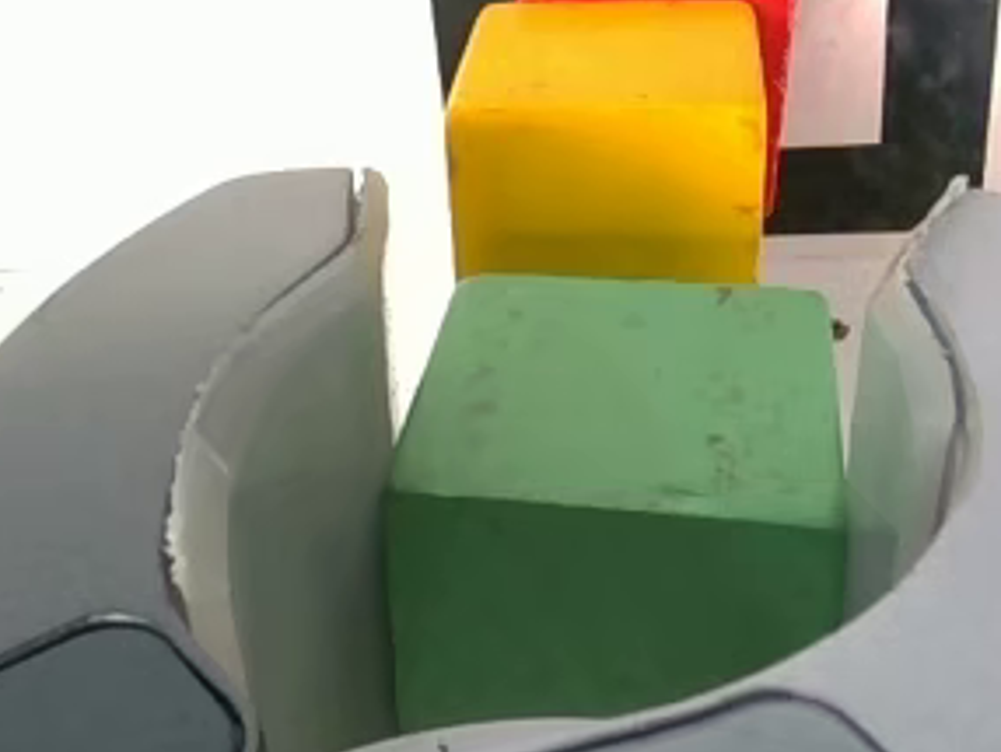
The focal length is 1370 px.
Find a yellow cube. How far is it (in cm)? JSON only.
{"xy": [610, 120], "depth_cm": 17.1}
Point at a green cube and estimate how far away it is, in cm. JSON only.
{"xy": [617, 487], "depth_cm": 11.5}
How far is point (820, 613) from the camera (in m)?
0.113
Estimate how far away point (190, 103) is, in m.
0.269
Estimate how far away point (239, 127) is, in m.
0.270
